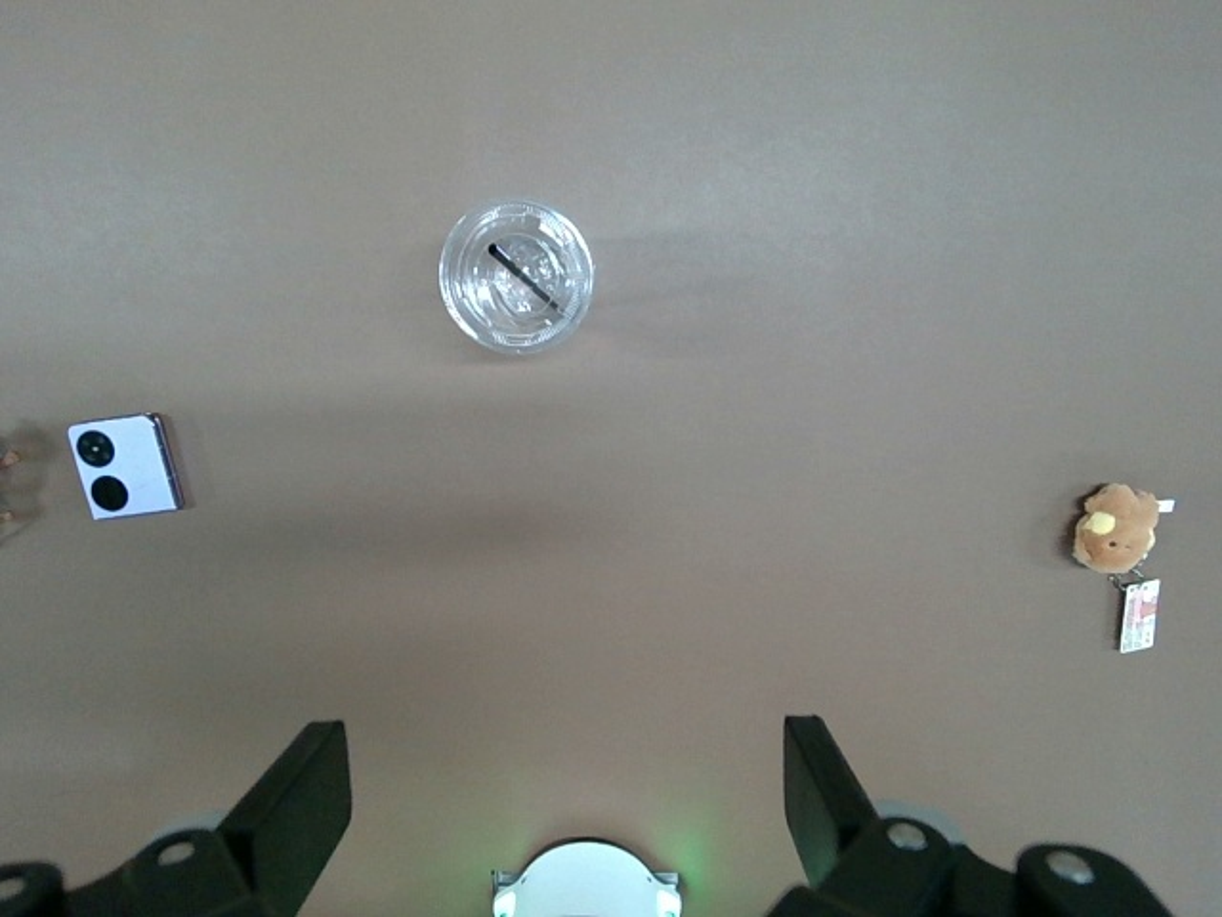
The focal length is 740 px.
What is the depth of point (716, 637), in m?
0.68
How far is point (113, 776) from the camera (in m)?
0.71
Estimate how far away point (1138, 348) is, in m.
0.62
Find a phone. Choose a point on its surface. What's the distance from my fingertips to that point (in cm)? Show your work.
Where the fingertips would meet: at (567, 730), depth ≈ 16.4 cm
Phone: at (125, 463), depth ≈ 62.5 cm
Ahead = object depth - fingertip depth = 62.5 - 16.4 = 46.1 cm
Right of the fingertips ≈ -40.8 cm
Down from the fingertips ≈ -5.8 cm
Straight-line distance = sqrt(ahead^2 + right^2 + down^2) = sqrt(46.1^2 + (-40.8)^2 + (-5.8)^2) = 61.8 cm
